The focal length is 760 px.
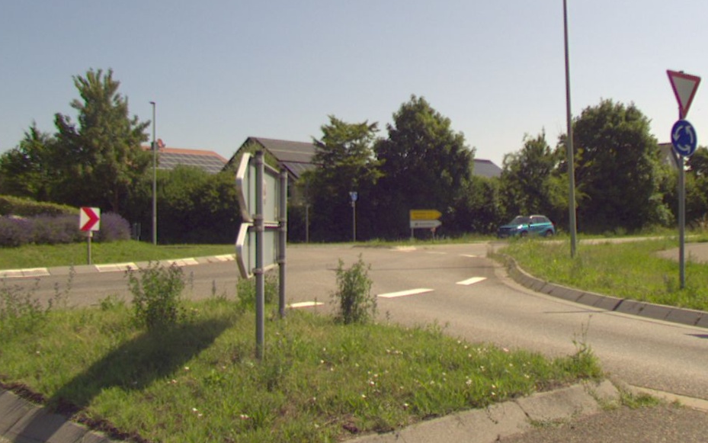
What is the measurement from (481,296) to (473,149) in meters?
36.3

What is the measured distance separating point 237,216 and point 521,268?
3277 cm

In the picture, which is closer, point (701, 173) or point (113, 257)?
point (113, 257)

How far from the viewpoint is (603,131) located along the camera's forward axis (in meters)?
59.5

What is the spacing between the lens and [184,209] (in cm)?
4856

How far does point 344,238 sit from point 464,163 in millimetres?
9071

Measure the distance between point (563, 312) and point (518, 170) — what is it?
45.5m

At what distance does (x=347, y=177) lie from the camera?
148 feet

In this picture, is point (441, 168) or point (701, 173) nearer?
point (441, 168)

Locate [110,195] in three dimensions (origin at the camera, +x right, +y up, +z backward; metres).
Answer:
(-15.32, 1.64, -48.50)

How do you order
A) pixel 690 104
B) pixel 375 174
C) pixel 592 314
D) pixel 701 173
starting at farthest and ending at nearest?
1. pixel 701 173
2. pixel 375 174
3. pixel 690 104
4. pixel 592 314

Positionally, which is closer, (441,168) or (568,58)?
(568,58)

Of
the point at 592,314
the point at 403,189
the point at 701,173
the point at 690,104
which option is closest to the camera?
the point at 592,314

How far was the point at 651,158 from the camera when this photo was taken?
60452 mm

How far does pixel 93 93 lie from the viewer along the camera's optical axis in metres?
46.9

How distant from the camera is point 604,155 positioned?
200 ft

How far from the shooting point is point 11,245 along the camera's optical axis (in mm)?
18503

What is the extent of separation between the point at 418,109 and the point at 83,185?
69.9ft

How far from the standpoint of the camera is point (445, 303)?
37.9 ft

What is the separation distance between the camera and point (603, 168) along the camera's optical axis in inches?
2307

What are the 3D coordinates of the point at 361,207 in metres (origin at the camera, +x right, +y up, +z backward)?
(0.55, 0.85, -47.97)

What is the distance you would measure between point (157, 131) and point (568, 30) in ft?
91.9

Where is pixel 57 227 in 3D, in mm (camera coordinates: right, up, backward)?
(-7498, -137, -19664)
